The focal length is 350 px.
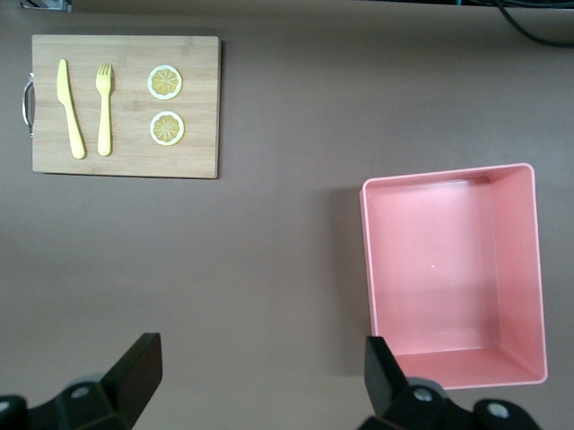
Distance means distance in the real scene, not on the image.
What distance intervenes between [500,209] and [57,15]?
83.5 cm

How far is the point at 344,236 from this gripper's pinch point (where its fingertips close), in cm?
45.0

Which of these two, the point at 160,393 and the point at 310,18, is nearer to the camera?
the point at 310,18

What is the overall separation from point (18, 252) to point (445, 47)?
840 mm

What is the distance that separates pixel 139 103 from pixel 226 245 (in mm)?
289

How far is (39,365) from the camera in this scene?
64.2cm

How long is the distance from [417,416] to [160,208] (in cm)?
58.9

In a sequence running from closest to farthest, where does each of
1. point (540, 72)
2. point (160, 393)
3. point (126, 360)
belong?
point (126, 360) < point (540, 72) < point (160, 393)

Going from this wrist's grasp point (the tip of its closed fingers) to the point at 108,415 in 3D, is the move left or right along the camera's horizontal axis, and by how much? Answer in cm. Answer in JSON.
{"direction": "left", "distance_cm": 3.7}

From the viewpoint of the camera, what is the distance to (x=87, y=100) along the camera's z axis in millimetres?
606

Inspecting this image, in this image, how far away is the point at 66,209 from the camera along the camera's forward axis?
0.63m

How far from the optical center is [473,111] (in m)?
0.58

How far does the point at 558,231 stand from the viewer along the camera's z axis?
0.58 m

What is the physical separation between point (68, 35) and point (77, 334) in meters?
0.54

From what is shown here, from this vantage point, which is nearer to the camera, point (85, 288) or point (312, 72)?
point (312, 72)

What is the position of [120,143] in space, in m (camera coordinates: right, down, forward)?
(-0.296, -0.128, 0.606)

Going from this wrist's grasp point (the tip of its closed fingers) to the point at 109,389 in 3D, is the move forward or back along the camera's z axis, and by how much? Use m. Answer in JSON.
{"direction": "back", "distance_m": 0.052}

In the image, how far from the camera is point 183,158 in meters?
0.60

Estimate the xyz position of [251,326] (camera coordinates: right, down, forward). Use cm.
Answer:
(-6.7, 19.6, 61.6)

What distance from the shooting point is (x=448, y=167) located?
1.920ft

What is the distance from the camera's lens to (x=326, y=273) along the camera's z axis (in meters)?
0.60

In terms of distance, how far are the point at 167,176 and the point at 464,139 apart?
51.2 centimetres

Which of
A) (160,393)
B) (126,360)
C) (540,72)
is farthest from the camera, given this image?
(160,393)

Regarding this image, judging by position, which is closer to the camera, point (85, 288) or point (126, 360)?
point (126, 360)

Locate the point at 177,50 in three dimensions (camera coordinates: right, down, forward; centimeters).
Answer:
(-19.3, -28.6, 59.3)

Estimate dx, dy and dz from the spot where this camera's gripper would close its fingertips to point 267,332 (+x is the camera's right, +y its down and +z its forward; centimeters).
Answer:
(-2.7, 14.7, 45.1)

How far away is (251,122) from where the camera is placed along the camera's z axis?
1.970ft
